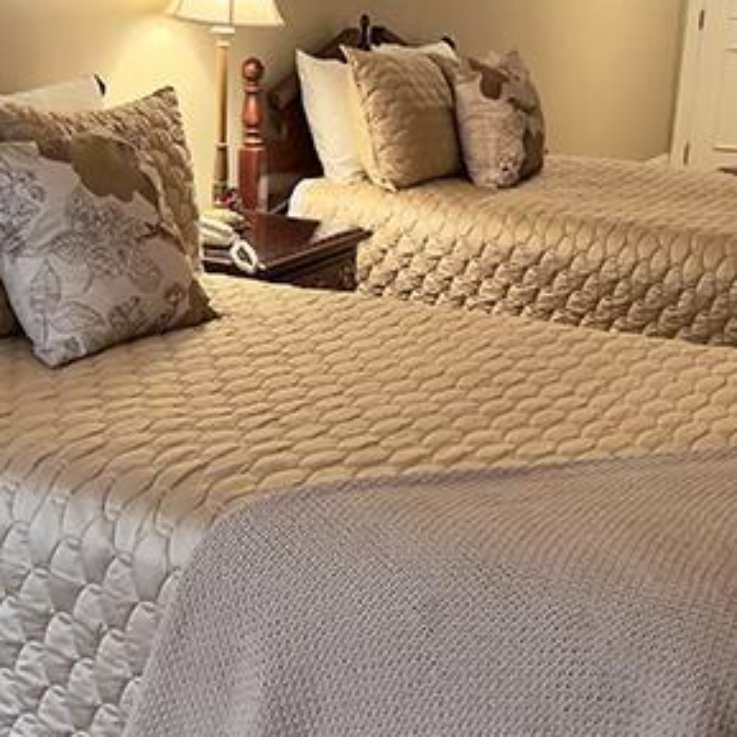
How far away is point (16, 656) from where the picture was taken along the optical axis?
2.07 metres

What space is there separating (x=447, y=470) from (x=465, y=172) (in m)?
2.60

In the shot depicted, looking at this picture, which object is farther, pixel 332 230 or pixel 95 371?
pixel 332 230

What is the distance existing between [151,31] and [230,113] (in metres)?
0.51

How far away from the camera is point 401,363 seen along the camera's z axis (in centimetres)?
263

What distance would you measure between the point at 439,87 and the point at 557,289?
2.92 feet

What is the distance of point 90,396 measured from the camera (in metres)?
2.35

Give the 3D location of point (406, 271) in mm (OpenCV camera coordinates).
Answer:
(104, -266, 4135)

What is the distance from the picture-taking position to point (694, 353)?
277 cm

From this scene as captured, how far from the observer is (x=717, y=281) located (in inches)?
151

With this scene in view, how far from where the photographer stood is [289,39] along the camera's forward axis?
4.59 meters

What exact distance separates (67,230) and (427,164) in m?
1.98

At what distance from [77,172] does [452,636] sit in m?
1.23

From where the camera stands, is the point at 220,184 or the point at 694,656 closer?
the point at 694,656

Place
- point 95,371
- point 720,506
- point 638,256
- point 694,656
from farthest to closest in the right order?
1. point 638,256
2. point 95,371
3. point 720,506
4. point 694,656

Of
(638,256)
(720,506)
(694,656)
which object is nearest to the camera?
(694,656)

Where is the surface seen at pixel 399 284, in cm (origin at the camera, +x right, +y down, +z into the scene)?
(8, -23, 415)

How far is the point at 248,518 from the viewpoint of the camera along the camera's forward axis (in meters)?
1.92

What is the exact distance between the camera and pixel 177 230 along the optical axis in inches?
114

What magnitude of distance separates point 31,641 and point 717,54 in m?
7.40

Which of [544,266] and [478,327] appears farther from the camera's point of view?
[544,266]

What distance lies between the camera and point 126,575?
1.96 meters

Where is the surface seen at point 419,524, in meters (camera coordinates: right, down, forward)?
(0.06, 0.19, 1.89)
